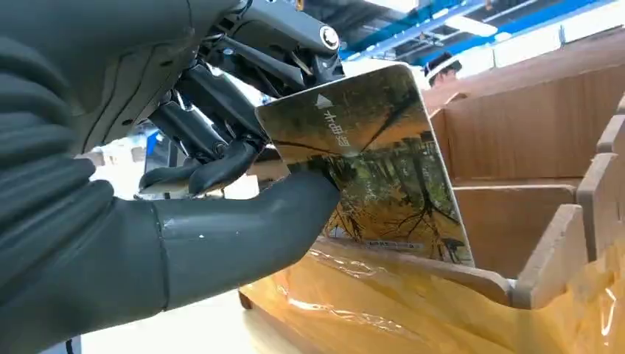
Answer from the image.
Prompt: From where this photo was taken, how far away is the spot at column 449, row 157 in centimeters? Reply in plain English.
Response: Seen from the camera, the spot at column 449, row 157 lies at a depth of 18.6cm.

